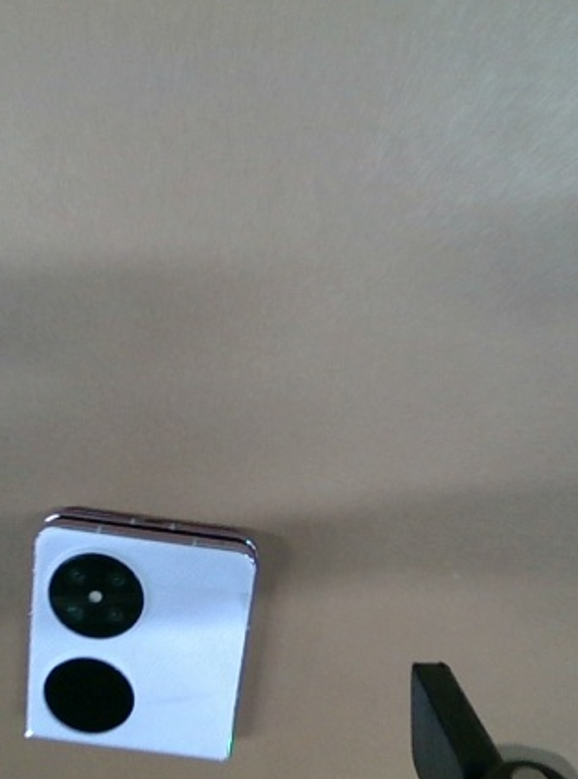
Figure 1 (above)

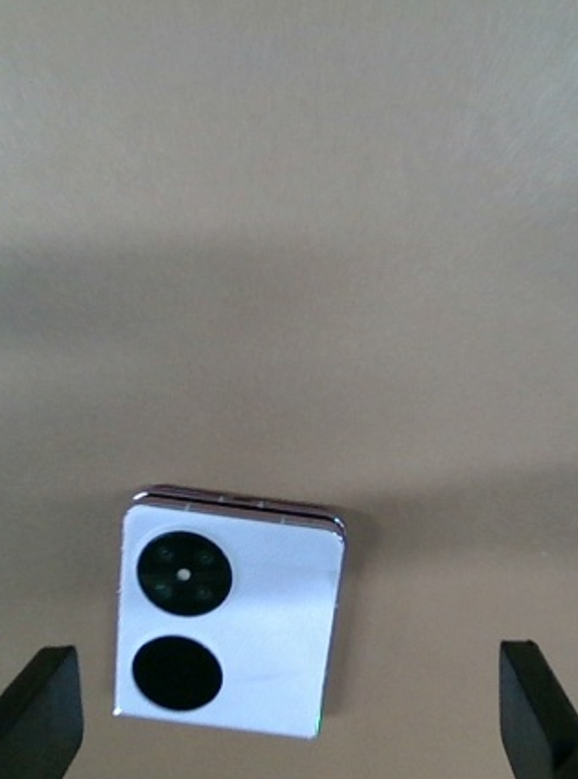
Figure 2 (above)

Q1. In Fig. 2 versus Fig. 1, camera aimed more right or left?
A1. Left.

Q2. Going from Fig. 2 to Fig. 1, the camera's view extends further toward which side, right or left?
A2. Right.

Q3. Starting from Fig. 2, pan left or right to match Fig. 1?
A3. Right.

